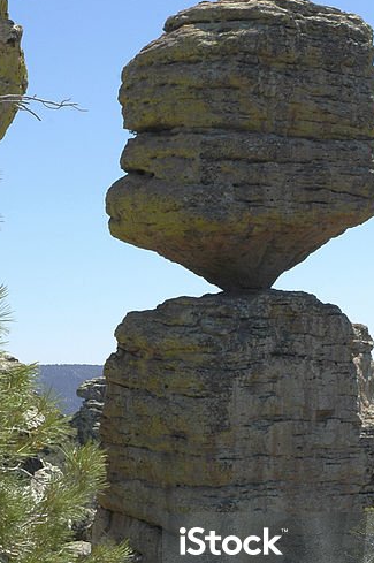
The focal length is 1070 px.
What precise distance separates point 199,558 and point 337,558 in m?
2.72

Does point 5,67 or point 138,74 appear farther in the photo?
point 138,74

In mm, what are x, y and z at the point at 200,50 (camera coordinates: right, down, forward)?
(263, -4188, 19876)

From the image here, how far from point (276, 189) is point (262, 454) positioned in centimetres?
487

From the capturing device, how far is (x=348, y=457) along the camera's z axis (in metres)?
20.5

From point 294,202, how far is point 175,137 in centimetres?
247

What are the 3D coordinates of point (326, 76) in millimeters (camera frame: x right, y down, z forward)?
(2623, -3838, 20382)

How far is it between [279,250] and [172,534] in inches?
228

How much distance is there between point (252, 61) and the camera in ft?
65.4

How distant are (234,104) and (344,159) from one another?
235cm

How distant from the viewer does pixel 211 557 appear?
19.3 metres

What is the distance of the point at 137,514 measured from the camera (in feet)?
64.6

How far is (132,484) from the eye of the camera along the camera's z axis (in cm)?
1977

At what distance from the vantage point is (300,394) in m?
19.9

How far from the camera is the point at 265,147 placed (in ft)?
65.1

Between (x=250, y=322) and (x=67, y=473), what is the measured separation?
14260 mm

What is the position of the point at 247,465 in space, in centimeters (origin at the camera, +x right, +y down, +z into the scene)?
(110, 333, 1923)

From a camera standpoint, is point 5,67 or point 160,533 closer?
point 5,67

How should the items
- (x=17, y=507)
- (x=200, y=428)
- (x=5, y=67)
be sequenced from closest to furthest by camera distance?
1. (x=17, y=507)
2. (x=5, y=67)
3. (x=200, y=428)

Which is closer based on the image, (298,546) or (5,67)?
(5,67)

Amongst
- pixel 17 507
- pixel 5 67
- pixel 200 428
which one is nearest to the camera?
pixel 17 507

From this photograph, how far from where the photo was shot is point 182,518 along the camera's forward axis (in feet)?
62.0

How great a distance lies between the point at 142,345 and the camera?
1977cm
